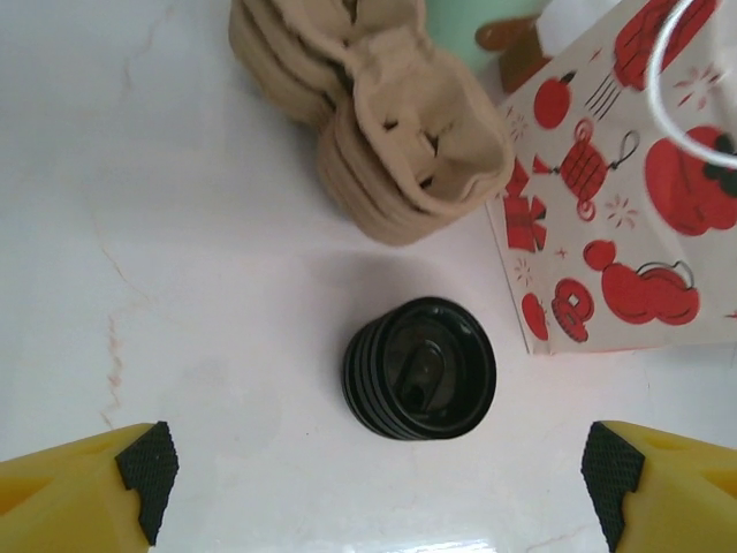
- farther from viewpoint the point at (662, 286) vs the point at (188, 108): The point at (188, 108)
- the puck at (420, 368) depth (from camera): 0.306 meters
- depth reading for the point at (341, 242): 0.357 meters
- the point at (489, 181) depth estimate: 0.281 meters
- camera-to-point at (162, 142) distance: 0.327 meters
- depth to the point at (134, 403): 0.288 meters
